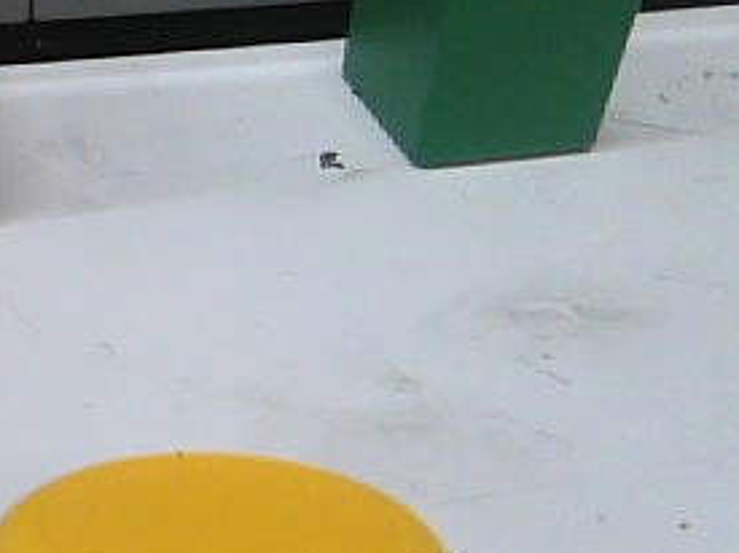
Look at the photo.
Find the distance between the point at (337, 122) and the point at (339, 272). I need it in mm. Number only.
63
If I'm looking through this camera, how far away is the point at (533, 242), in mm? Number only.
300
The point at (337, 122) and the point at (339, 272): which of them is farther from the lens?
point at (337, 122)
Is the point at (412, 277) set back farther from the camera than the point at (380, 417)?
yes
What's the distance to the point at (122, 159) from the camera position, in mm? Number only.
303
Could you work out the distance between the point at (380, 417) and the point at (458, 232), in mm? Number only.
68
